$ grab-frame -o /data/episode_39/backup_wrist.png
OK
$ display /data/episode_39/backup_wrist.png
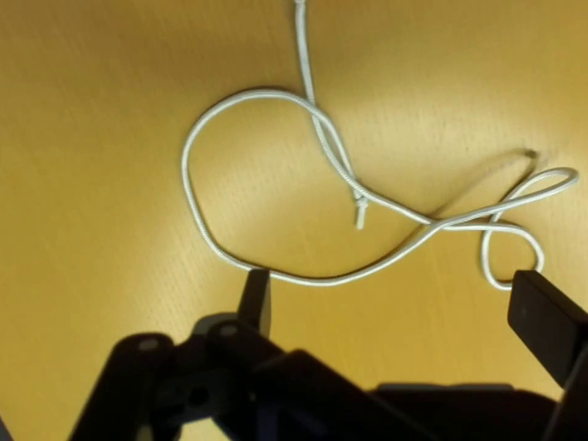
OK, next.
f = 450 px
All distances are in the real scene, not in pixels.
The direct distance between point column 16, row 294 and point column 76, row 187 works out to 13 centimeters.
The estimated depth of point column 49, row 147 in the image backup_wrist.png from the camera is 37 centimeters.
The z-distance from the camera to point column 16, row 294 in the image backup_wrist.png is 42 centimeters.
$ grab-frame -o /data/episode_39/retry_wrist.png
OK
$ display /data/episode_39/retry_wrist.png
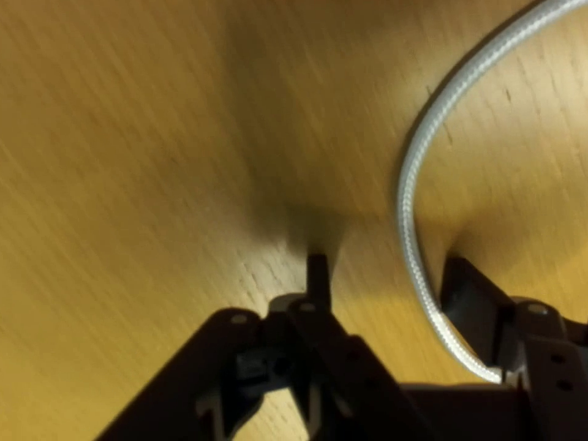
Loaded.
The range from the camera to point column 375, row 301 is 18 centimeters.
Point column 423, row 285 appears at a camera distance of 17 centimeters.
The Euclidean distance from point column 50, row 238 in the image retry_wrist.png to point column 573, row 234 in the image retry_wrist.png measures 20 centimeters.
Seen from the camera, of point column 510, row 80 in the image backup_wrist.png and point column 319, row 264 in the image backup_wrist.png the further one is point column 319, row 264 in the image backup_wrist.png.
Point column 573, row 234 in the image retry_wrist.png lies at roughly 16 centimeters from the camera.
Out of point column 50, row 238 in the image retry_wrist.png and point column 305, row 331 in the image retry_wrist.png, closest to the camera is point column 305, row 331 in the image retry_wrist.png.
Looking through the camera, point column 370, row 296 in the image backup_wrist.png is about 42 centimeters away.
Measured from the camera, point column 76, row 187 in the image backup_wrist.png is 38 centimeters away.
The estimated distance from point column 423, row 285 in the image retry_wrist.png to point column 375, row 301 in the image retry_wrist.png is 2 centimeters.
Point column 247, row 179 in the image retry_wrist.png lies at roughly 16 centimeters from the camera.
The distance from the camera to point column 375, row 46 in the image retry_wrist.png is 14 centimeters.
